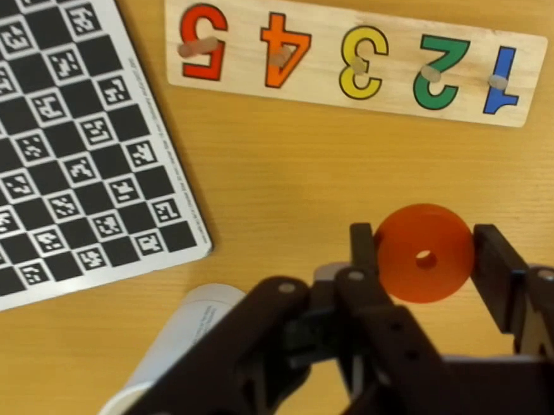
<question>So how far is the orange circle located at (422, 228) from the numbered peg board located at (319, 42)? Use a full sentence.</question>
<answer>Measured point to point, the orange circle located at (422, 228) and the numbered peg board located at (319, 42) are 14.6 cm apart.</answer>
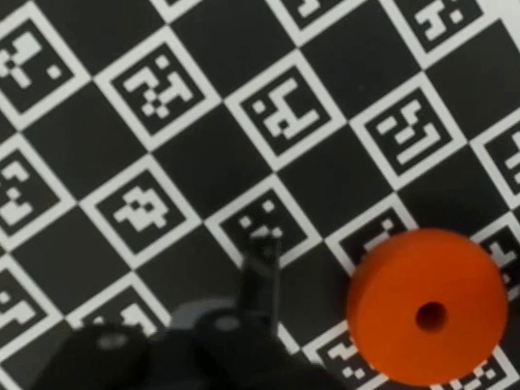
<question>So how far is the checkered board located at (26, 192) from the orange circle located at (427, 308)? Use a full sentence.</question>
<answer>Measured point to point, the checkered board located at (26, 192) and the orange circle located at (427, 308) are 9.5 cm apart.</answer>
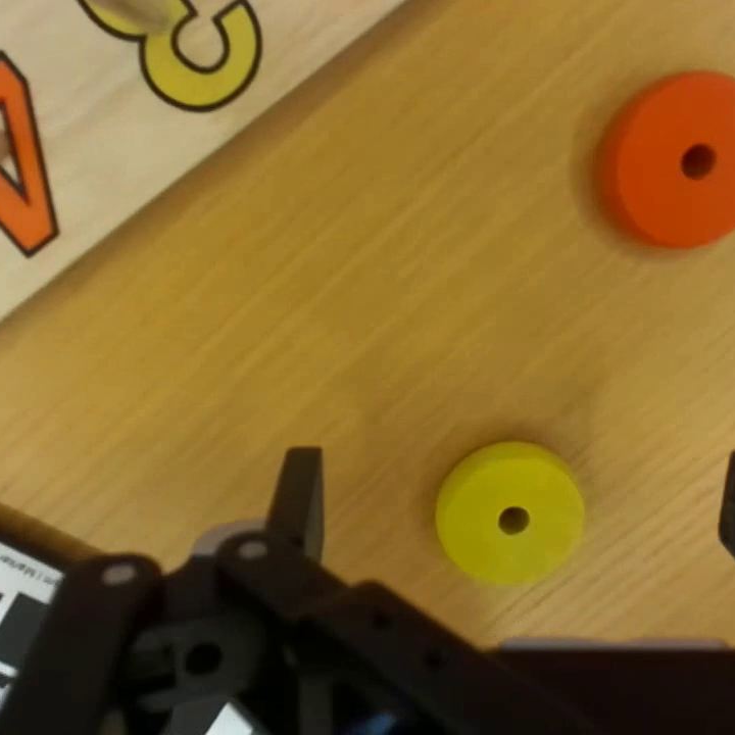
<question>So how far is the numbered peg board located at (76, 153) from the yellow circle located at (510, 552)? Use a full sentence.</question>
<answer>Measured point to point, the numbered peg board located at (76, 153) and the yellow circle located at (510, 552) are 13.3 cm apart.</answer>
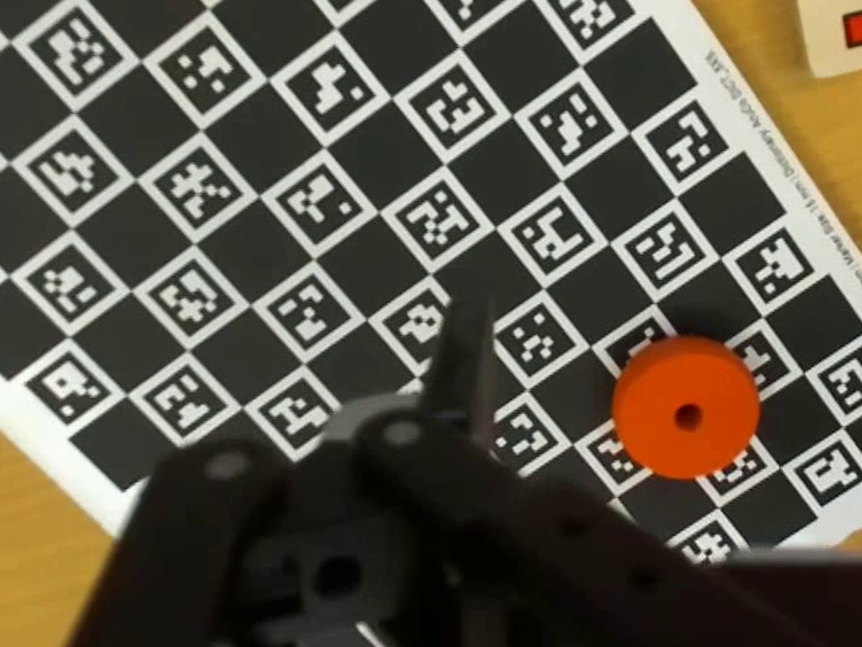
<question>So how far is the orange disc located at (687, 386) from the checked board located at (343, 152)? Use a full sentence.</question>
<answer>Measured point to point, the orange disc located at (687, 386) and the checked board located at (343, 152) are 10.1 cm apart.</answer>
